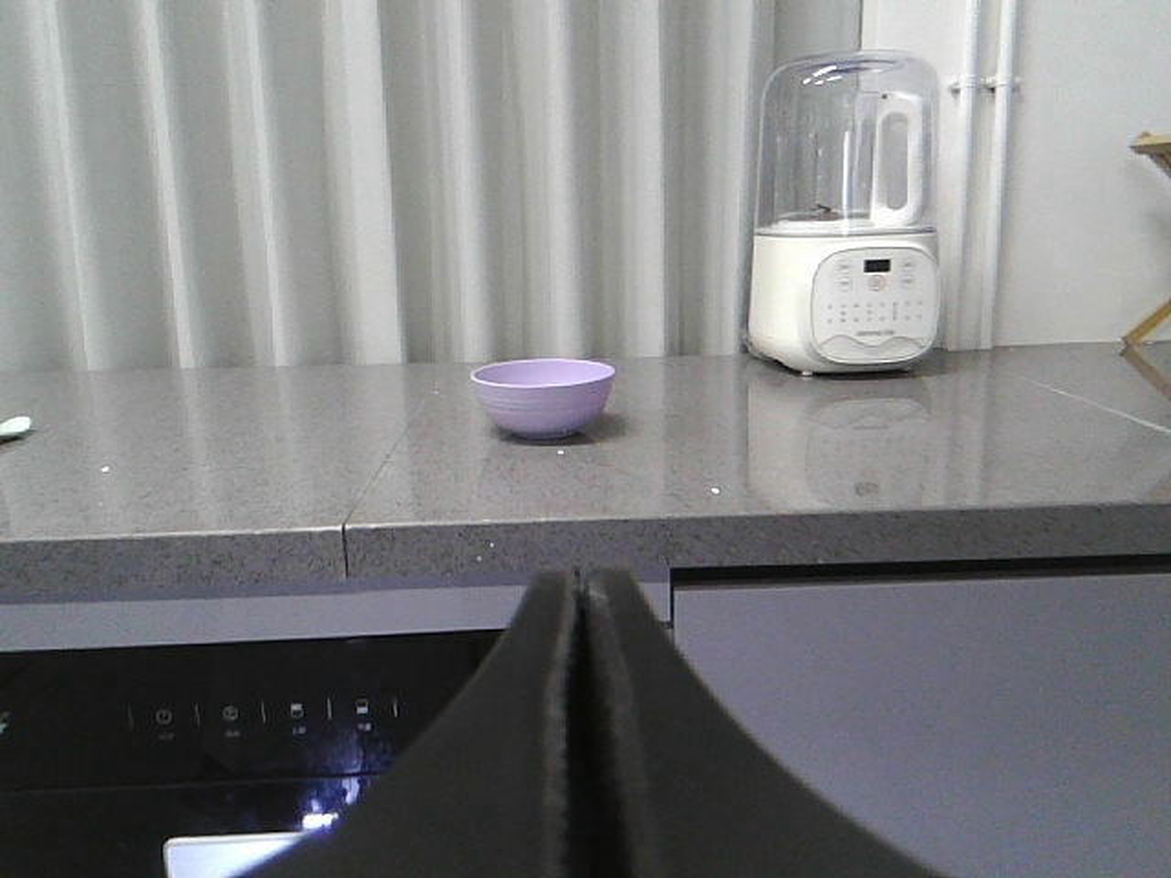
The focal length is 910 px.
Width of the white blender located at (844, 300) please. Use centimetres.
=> 21.6 cm wide.
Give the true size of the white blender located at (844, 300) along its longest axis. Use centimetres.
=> 35.5 cm, roughly.
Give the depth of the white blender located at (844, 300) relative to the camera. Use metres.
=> 1.021 m or so.
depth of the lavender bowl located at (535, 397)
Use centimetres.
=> The lavender bowl located at (535, 397) sits about 77.6 cm away.
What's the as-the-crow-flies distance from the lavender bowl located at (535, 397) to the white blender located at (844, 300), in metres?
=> It's about 0.428 m.
